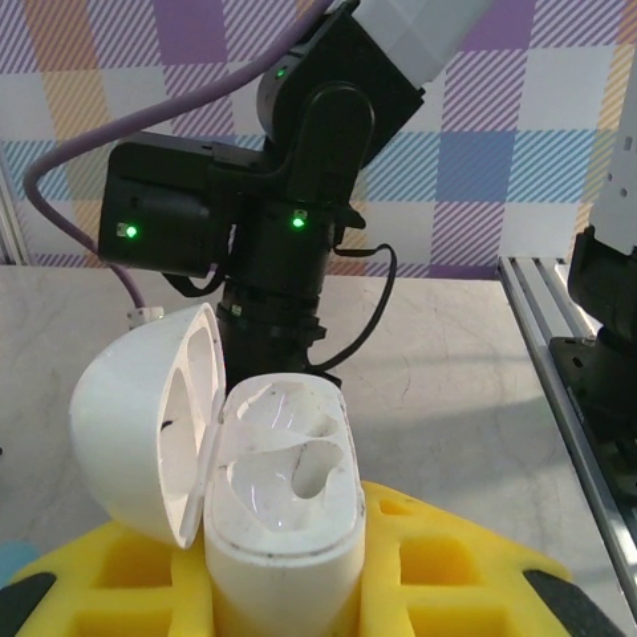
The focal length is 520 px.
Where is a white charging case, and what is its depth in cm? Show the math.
Location: (287, 511)
Endpoints: (119, 338), (354, 594)
Apparent size = sqrt((354 - 119)^2 + (594 - 338)^2) = 348 px
Physical size ≈ 4.5 cm
Depth = focal length * physical size / apparent size = 520 * 4.5 / 348 = 6.7 cm
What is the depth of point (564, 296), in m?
0.59
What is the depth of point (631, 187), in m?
0.32
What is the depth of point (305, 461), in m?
0.07
